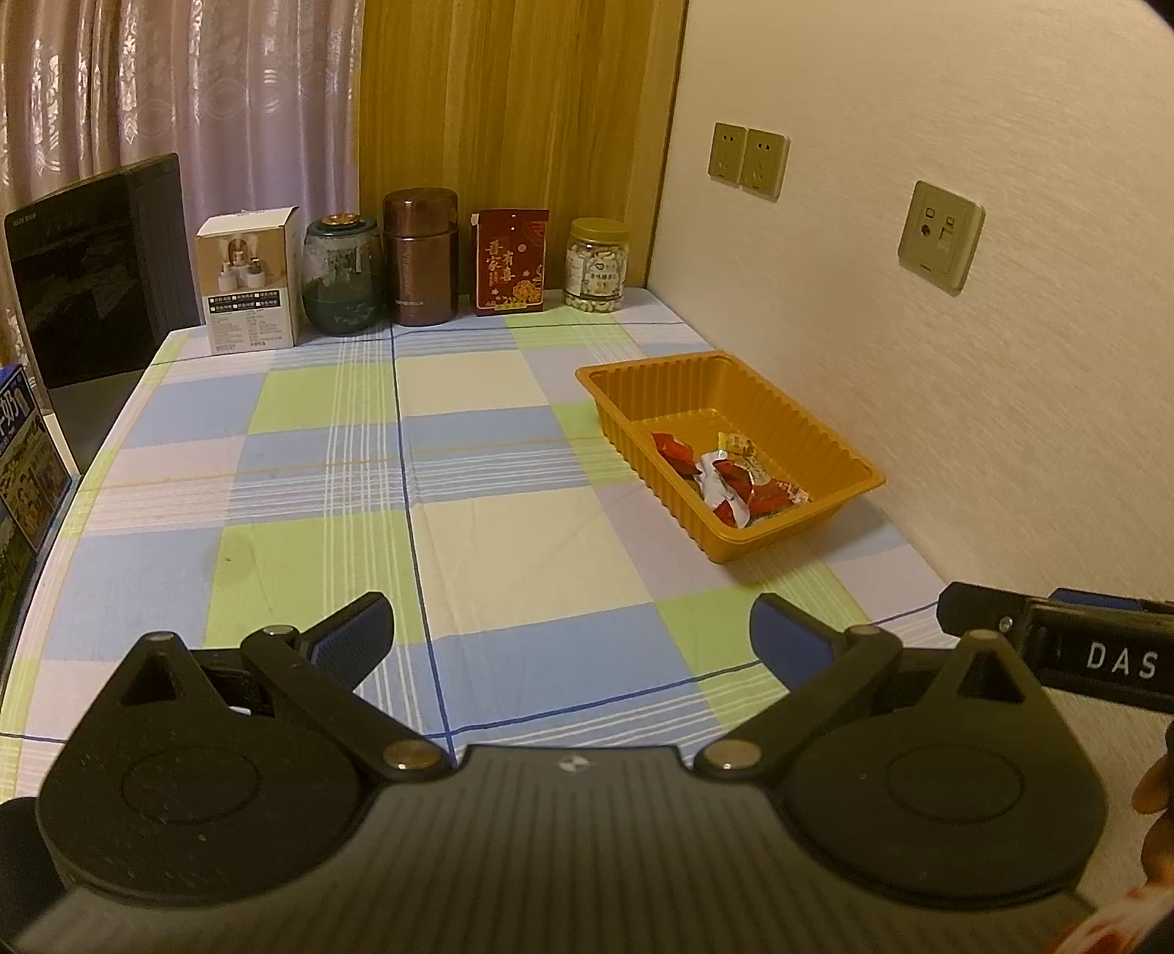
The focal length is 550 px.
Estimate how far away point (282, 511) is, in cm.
45.6
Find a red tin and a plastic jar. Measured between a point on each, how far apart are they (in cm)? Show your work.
Red tin: at (512, 261), depth ~ 77.4 cm
Plastic jar: at (596, 265), depth ~ 81.4 cm
Difference across the image ~ 12.7 cm
Depth difference = 81.4 - 77.4 = 4.0 cm
Straight-line distance = sqrt(difference across the image**2 + depth difference**2) = sqrt(12.7**2 + 4.0**2) = 13.3 cm
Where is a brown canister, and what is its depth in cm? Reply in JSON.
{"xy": [423, 257], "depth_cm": 72.3}
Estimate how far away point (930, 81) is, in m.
0.345
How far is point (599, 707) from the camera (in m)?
0.342
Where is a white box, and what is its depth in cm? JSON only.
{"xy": [250, 279], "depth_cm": 62.1}
